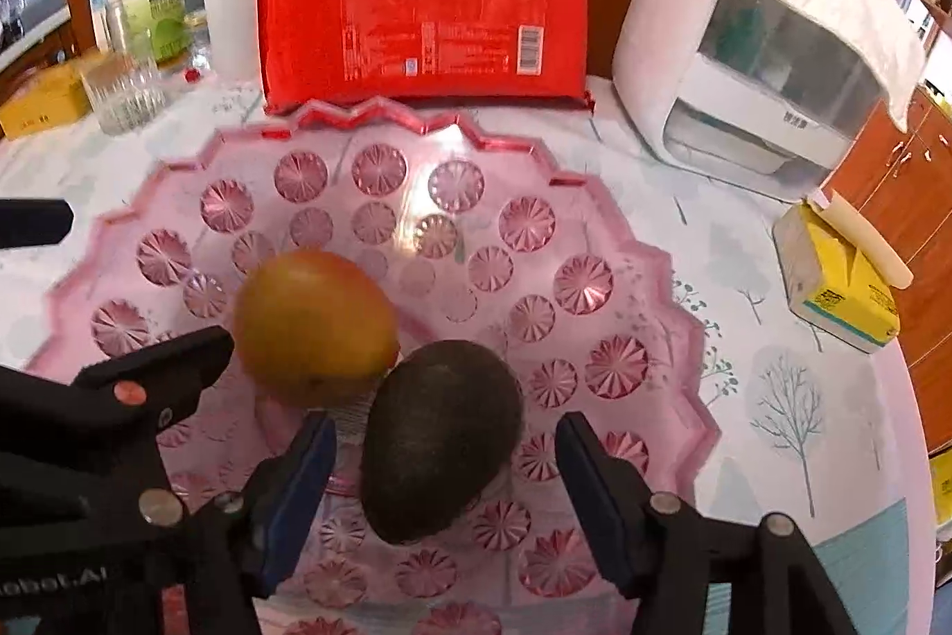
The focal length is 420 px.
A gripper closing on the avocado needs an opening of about 5.1 centimeters.
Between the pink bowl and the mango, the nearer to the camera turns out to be the mango.
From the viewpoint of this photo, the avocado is 13.2 centimeters away.
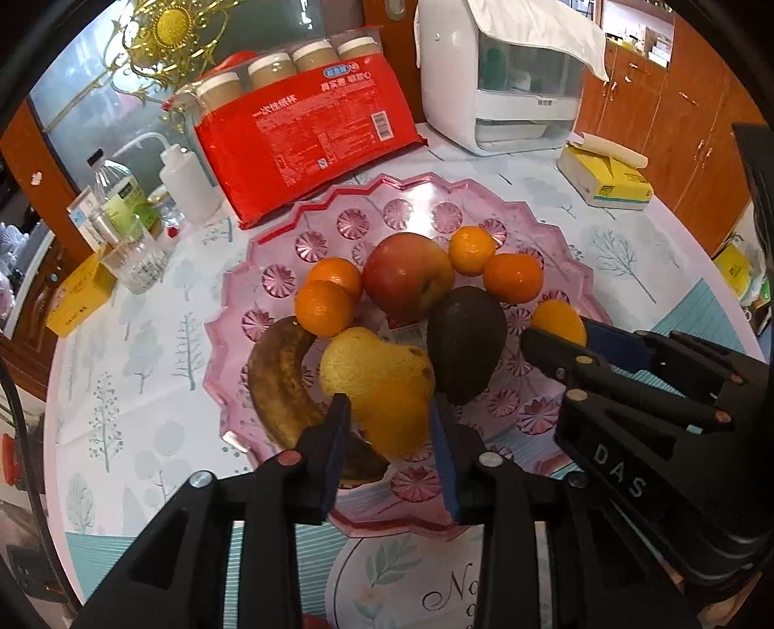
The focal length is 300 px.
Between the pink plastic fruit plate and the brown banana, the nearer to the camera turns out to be the brown banana.
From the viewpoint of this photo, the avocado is 17.9 centimeters away.
